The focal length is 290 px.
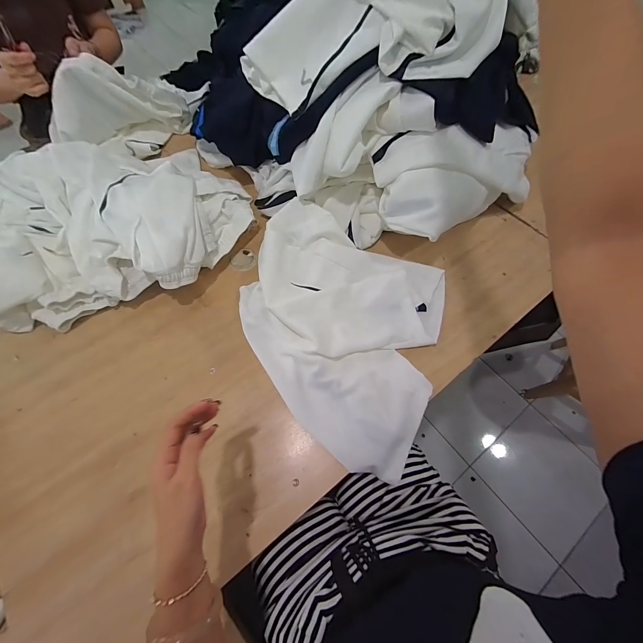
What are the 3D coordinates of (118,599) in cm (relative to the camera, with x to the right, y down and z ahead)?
(-29.3, 40.1, 42.1)

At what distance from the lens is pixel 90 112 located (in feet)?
2.558

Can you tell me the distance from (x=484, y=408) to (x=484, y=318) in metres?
0.848

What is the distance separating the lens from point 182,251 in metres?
0.570

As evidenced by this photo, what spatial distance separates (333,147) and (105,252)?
1.645 ft

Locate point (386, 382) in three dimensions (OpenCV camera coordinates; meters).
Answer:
(0.117, 0.109, 0.522)

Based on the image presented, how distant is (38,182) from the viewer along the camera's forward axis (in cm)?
62.8

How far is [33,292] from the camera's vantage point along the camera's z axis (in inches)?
22.63

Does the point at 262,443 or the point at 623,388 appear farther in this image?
the point at 262,443

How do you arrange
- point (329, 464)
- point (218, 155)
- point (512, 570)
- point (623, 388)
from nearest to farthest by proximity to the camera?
1. point (623, 388)
2. point (329, 464)
3. point (218, 155)
4. point (512, 570)

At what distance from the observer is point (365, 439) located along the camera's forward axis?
0.508m

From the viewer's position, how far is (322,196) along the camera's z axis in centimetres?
70.8

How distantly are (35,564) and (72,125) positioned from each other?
3.122 feet

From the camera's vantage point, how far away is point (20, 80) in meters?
0.650

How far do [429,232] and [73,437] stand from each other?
2.422ft

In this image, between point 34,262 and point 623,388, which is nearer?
point 623,388

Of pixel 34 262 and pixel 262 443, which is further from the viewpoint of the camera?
pixel 34 262

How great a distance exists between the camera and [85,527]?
439 millimetres

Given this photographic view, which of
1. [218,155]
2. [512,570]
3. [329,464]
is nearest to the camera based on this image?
[329,464]

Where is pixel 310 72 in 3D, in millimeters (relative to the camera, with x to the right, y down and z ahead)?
(-22, -504, 592)

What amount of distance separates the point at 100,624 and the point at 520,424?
4.756ft

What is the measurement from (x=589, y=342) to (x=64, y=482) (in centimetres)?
69.2

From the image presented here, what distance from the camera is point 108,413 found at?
52.5cm
